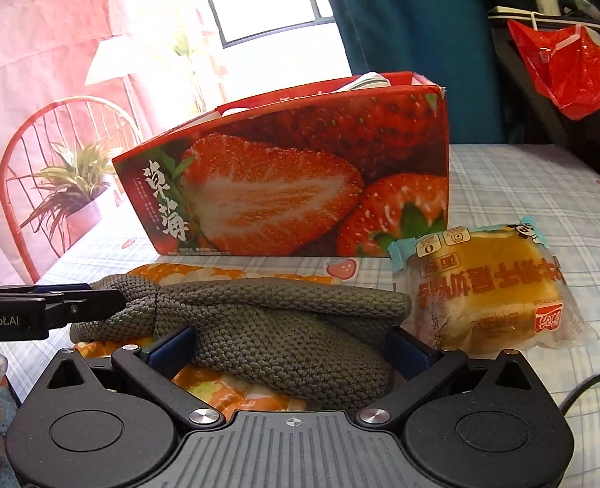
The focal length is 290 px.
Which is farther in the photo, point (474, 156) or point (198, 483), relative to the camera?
point (474, 156)

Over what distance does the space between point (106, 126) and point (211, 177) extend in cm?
55.1

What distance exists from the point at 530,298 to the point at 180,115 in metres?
0.92

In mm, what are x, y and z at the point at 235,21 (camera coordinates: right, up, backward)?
(-464, 1694, -1676)

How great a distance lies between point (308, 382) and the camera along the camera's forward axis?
11.2 centimetres

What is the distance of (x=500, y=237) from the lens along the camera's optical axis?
15.1 cm

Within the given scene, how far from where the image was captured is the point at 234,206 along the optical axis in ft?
0.79

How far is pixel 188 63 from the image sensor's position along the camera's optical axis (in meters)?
0.77

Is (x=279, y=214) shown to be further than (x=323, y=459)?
Yes

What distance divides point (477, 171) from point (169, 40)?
2.962ft

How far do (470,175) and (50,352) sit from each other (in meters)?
0.54

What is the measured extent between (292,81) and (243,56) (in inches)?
16.25

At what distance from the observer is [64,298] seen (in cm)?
12.5

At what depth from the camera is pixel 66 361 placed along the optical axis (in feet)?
0.19

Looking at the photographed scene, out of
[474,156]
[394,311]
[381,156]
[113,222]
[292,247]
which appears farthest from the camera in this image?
[113,222]

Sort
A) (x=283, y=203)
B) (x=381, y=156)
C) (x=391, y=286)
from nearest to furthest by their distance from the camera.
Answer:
(x=381, y=156) < (x=391, y=286) < (x=283, y=203)

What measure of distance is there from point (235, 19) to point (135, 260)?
2.20 meters

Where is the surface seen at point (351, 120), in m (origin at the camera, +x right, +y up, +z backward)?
(0.033, 0.078, -0.169)

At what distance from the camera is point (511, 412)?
0.149ft

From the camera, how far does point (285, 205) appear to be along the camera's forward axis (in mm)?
225

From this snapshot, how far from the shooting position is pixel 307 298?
146 millimetres

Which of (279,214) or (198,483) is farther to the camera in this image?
(279,214)

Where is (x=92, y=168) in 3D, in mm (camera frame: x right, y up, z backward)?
(-468, 180, -521)
